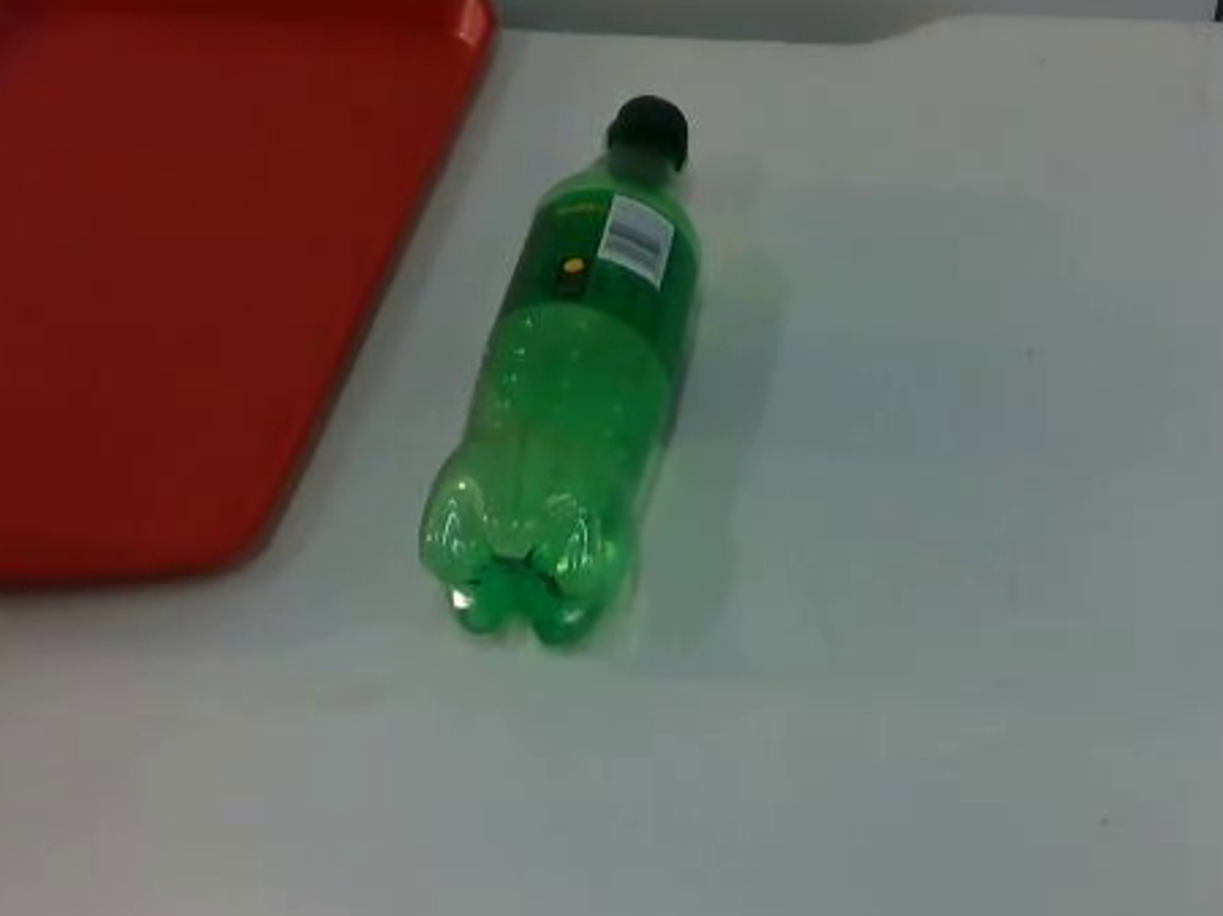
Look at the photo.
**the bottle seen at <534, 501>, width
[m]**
0.062 m.

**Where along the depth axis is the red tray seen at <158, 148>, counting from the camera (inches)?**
26.9 in.

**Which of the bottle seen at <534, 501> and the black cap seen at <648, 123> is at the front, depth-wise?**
The bottle.

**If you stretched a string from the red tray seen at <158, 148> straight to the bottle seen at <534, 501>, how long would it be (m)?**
0.312 m.

